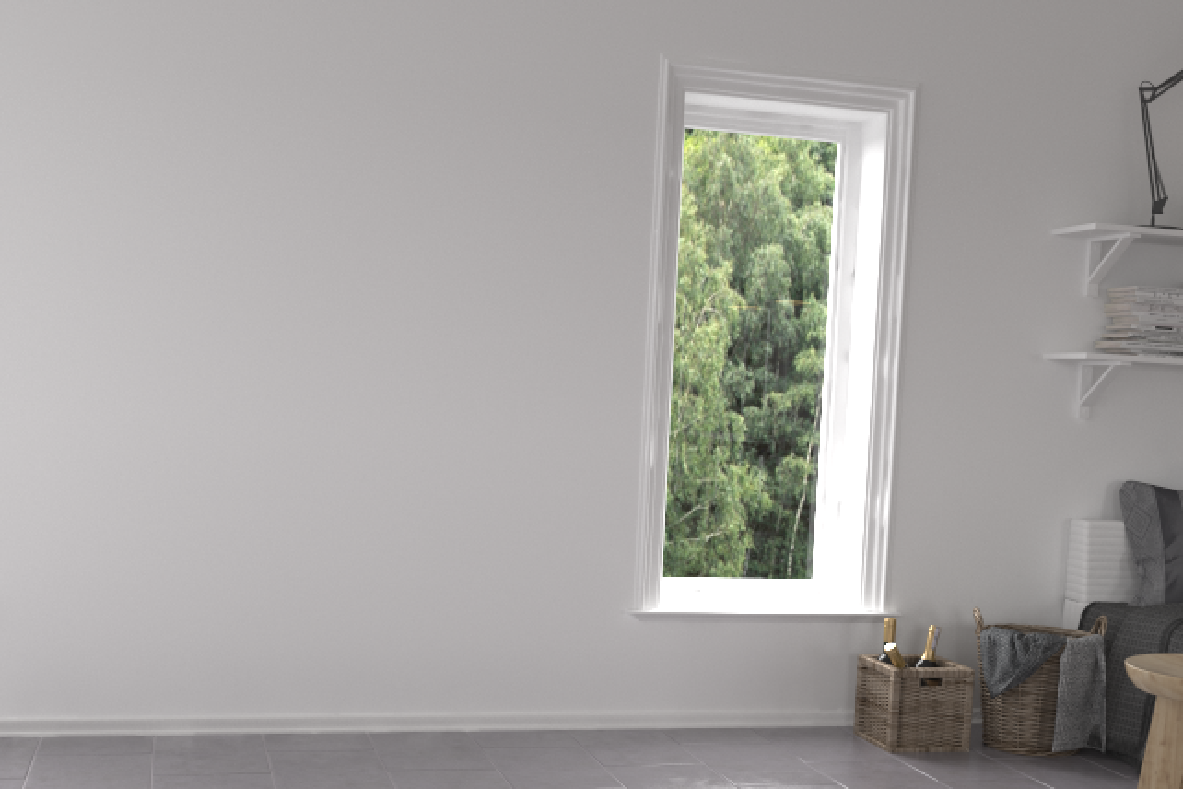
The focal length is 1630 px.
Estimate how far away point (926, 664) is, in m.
5.162
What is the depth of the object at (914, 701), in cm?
507.1
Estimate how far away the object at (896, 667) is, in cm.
517.2
